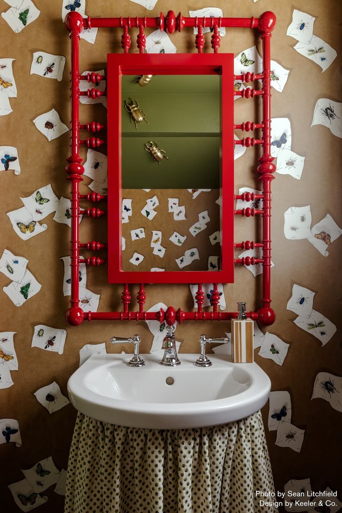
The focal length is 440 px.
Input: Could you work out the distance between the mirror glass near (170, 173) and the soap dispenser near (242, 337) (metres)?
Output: 0.56m
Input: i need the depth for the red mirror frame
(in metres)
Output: 1.40m
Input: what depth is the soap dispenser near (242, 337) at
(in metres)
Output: 1.31m
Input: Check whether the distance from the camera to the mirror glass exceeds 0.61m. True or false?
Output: true
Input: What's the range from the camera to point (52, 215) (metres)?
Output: 1.44m
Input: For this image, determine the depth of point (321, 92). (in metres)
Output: 1.43m
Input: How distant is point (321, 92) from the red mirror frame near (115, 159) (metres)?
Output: 0.70m
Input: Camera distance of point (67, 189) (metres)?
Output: 1.43m
